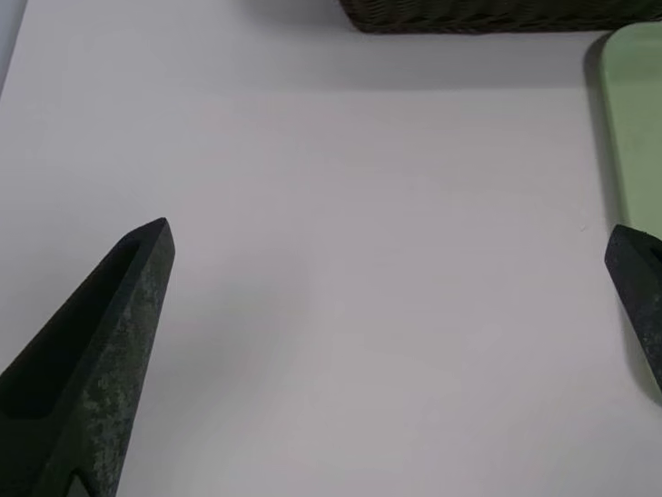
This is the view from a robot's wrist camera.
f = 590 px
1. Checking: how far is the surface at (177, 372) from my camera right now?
About 13.6 in.
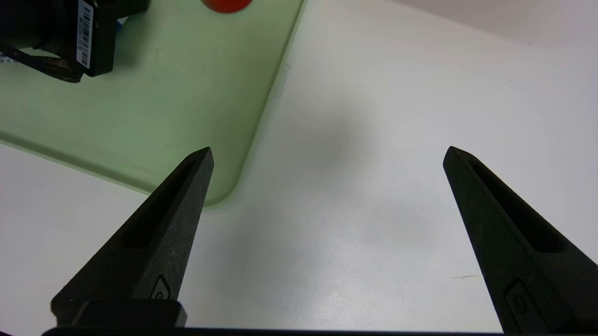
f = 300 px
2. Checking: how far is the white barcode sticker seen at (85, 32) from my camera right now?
About 7.7 in.
